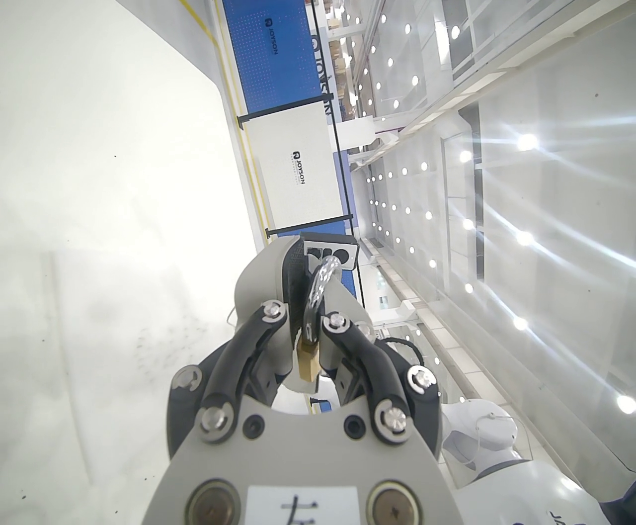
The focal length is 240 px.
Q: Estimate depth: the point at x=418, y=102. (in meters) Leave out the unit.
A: 4.58
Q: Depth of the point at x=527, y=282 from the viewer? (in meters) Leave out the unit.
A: 3.43
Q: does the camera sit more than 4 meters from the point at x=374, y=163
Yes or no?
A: Yes
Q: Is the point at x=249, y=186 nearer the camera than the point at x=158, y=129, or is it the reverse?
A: point at x=158, y=129
